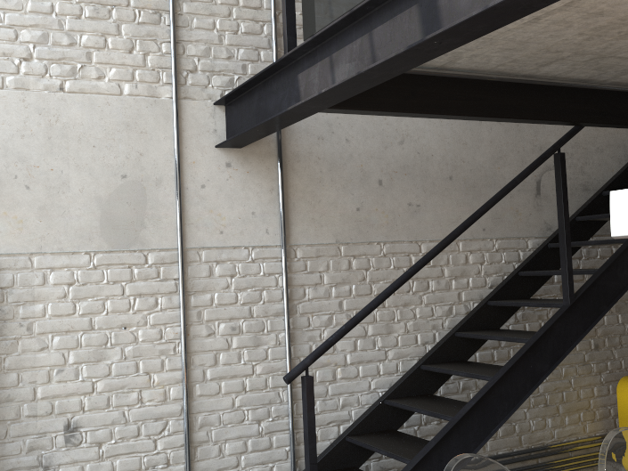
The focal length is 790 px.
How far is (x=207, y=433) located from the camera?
4121 mm

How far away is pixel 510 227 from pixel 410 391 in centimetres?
133

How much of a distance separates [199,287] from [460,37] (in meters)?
2.26

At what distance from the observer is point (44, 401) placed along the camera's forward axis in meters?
3.81

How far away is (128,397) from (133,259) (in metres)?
0.68

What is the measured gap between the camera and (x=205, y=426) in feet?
13.5

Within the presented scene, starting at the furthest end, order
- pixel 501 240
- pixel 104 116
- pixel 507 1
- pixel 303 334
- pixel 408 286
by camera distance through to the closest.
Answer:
pixel 501 240, pixel 408 286, pixel 303 334, pixel 104 116, pixel 507 1

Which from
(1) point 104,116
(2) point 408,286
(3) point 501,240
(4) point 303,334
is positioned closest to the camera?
(1) point 104,116

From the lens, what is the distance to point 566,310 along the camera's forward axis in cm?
397

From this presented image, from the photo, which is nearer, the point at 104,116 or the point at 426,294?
the point at 104,116

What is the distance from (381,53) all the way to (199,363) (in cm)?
208

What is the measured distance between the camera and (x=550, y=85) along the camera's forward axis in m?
3.81

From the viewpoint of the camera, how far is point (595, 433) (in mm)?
5223

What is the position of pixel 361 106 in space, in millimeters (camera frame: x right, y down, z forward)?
(206, -564, 3423)

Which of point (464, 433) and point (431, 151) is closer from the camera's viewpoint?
point (464, 433)

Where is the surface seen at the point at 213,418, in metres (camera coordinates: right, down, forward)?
(-0.52, 0.94, 4.13)

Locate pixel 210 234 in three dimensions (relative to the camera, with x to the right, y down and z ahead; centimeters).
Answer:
(-54, -1, 418)

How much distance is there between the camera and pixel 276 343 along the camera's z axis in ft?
14.1

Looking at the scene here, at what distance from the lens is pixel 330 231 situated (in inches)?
176

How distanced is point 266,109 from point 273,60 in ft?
2.52

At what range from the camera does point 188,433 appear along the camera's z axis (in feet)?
13.3

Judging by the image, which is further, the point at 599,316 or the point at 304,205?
the point at 304,205

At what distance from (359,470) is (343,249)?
121 cm
